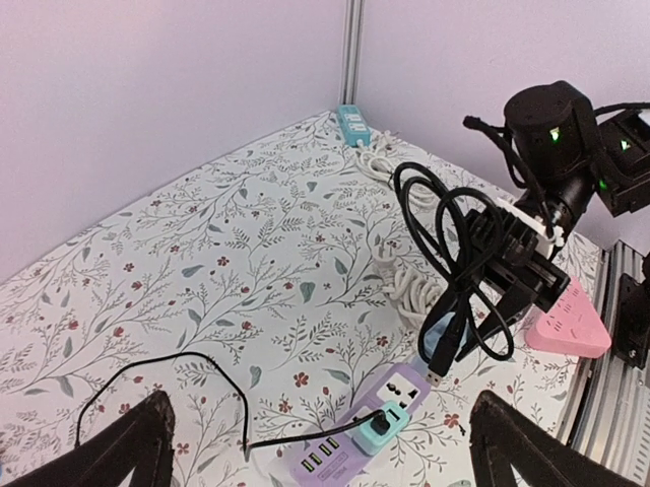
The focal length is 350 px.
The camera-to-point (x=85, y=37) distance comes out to 34.4 cm.
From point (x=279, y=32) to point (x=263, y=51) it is 5.3 cm.
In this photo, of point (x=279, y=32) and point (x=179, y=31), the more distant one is point (x=279, y=32).
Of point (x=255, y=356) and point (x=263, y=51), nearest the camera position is point (x=255, y=356).
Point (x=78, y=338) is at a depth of 35.4 cm.
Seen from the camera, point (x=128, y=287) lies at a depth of 41.8 cm.
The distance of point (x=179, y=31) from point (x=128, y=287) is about 39.7 cm.
